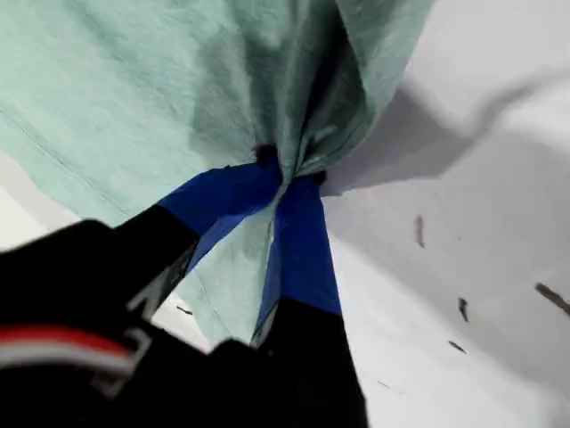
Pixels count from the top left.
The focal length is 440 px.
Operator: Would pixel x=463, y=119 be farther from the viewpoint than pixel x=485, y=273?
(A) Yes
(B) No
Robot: (B)
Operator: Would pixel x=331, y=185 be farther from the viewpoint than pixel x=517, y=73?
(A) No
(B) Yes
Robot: (B)
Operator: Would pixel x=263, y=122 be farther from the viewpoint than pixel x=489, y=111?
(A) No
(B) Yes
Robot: (B)
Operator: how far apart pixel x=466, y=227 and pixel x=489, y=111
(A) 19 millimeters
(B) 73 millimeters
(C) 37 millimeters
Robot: (C)
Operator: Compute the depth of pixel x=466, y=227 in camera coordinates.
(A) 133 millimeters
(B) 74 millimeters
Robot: (A)
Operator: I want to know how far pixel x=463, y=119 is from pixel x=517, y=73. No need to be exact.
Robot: 16 millimeters
